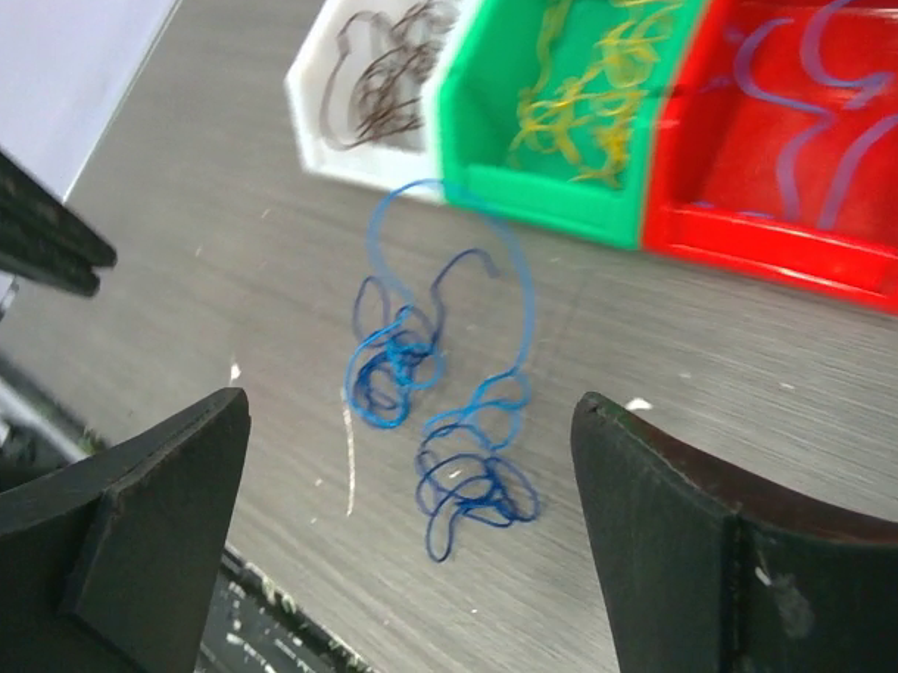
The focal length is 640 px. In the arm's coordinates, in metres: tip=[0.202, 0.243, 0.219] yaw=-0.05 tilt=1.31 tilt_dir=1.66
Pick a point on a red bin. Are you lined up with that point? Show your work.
Red bin: at (839, 121)
Where the gripper would land if it went straight down: (601, 508)
Error right in the picture ≈ 0.143 m
Error up in the picture ≈ 0.178 m
Picture right, in the arm's axes = (cos(yaw), sin(yaw)) = (cos(-0.05), sin(-0.05)) = (0.999, -0.050)
Picture up, in the arm's axes = (-sin(yaw), cos(yaw)) = (0.050, 0.999)
Move = error right · picture right + error up · picture up = 0.143 · (0.999, -0.050) + 0.178 · (0.050, 0.999) = (0.152, 0.171) m
Target = tip + move = (0.202, 0.243) + (0.152, 0.171) = (0.354, 0.414) m
Distance to move = √(0.152² + 0.171²) = 0.229 m
Lined up (within 0.02 m)? 0.229 ≥ 0.02, so no
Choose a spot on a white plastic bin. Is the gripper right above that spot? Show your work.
White plastic bin: at (392, 161)
Where the gripper would land if it went straight down: (601, 508)
Error right in the picture ≈ -0.094 m
Error up in the picture ≈ 0.210 m
Picture right, in the arm's axes = (cos(yaw), sin(yaw)) = (cos(-0.05), sin(-0.05)) = (0.999, -0.050)
Picture up, in the arm's axes = (-sin(yaw), cos(yaw)) = (0.050, 0.999)
Move = error right · picture right + error up · picture up = -0.094 · (0.999, -0.050) + 0.210 · (0.050, 0.999) = (-0.083, 0.214) m
Target = tip + move = (0.202, 0.243) + (-0.083, 0.214) = (0.119, 0.457) m
Distance to move = √((-0.083)² + 0.214²) = 0.230 m
Lined up (within 0.02 m)? 0.230 ≥ 0.02, so no
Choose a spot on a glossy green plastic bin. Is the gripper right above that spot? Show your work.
Glossy green plastic bin: at (523, 183)
Where the gripper would land if it went straight down: (601, 508)
Error right in the picture ≈ -0.011 m
Error up in the picture ≈ 0.166 m
Picture right, in the arm's axes = (cos(yaw), sin(yaw)) = (cos(-0.05), sin(-0.05)) = (0.999, -0.050)
Picture up, in the arm's axes = (-sin(yaw), cos(yaw)) = (0.050, 0.999)
Move = error right · picture right + error up · picture up = -0.011 · (0.999, -0.050) + 0.166 · (0.050, 0.999) = (-0.003, 0.166) m
Target = tip + move = (0.202, 0.243) + (-0.003, 0.166) = (0.199, 0.409) m
Distance to move = √((-0.003)² + 0.166²) = 0.166 m
Lined up (within 0.02 m)? 0.166 ≥ 0.02, so no
